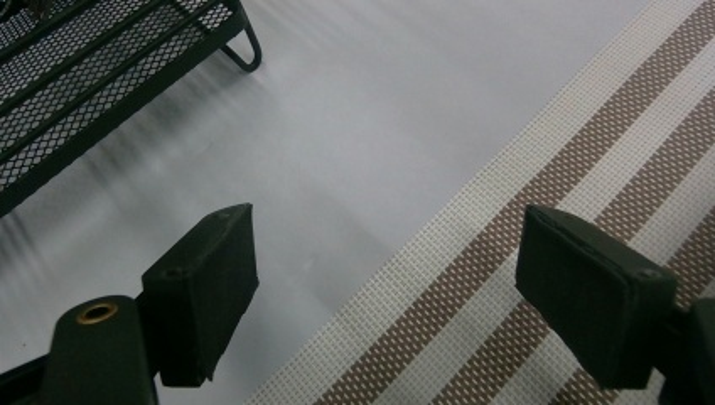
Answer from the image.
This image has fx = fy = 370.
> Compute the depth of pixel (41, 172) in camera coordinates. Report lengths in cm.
The depth is 11.1cm.
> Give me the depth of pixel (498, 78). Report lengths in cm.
13.9cm, roughly.
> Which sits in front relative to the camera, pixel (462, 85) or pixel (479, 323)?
Pixel (479, 323), it seems.
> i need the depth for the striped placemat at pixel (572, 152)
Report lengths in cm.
Its depth is about 12.6cm.
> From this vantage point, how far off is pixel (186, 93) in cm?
About 15.2cm.
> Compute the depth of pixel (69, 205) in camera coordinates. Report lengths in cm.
Pixel (69, 205) sits about 14.0cm away.
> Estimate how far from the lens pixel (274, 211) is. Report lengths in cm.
The camera is 13.0cm from pixel (274, 211).
